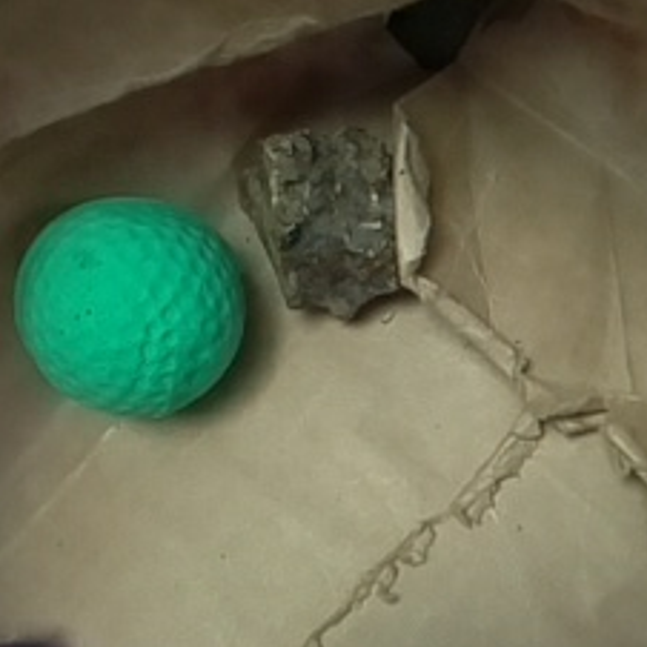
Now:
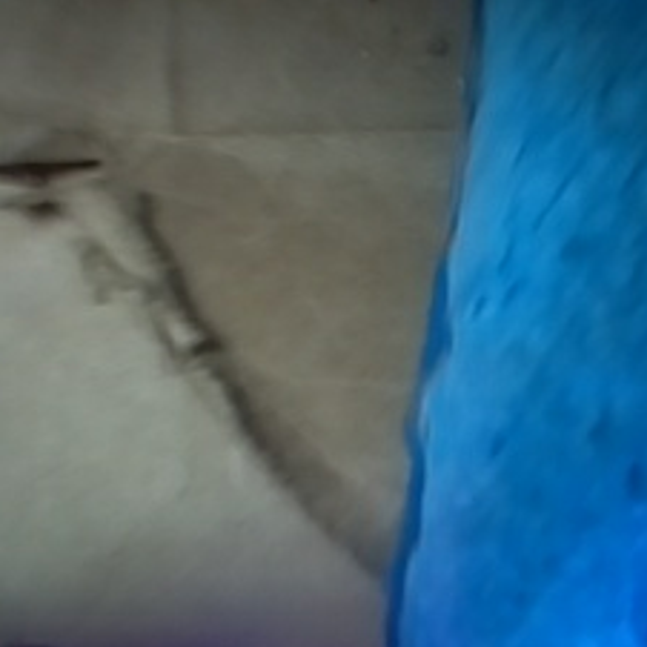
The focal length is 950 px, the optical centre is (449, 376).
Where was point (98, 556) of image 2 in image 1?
[610, 594]
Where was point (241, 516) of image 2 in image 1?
out of view
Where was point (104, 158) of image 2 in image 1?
[608, 408]
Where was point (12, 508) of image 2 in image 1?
[569, 571]
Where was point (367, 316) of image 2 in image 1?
out of view
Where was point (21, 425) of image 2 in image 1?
[571, 532]
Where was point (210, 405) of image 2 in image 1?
out of view
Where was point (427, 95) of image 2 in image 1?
out of view
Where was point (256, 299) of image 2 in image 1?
out of view
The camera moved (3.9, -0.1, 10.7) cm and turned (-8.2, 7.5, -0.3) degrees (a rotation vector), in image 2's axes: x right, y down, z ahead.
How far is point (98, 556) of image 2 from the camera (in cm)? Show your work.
Match in image 1: (610, 594)
Lens distortion: small
With the camera's turn undone = (610, 594) rotated by (8.2, -7.5, 0.3) degrees = (481, 453)
Shift in x = 481 - 98 = 383 px
Pixels from centre = 481 - 449 = 32 px
Depth = (focal length · move right - pixels from centre · move ahead) / shift = (950 · 3.9 - 32 · 10.7) / 383 = (3705 - 342.4) / 383 = 3362.6 / 383 = 8.8 cm
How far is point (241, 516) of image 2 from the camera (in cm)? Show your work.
Match in image 1: out of view, so can't triangulate
Estimated depth ≈ 8.8 cm
